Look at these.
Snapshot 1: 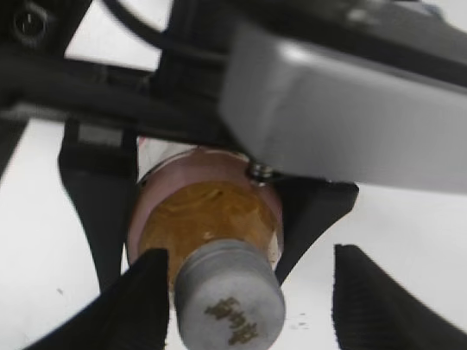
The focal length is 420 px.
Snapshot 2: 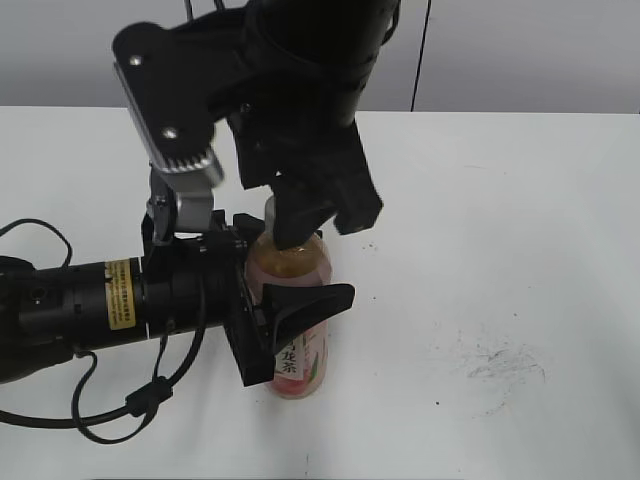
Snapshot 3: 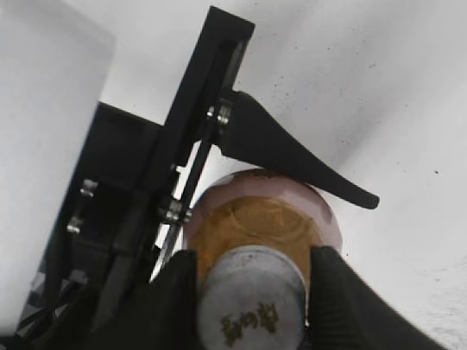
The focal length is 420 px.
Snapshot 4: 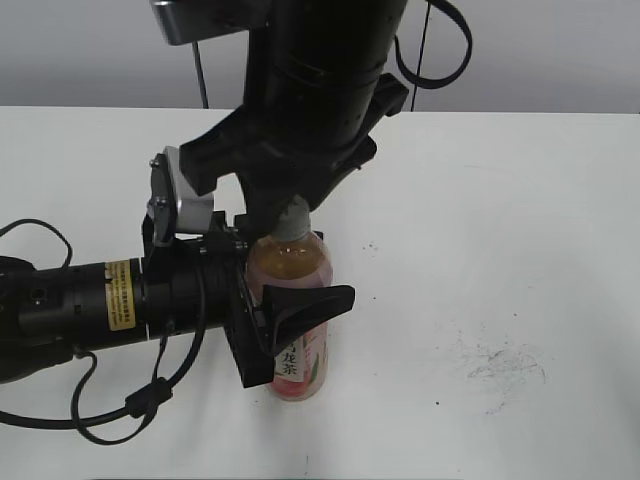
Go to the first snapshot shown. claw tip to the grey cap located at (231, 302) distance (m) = 0.016
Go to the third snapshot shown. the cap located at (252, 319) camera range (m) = 0.105
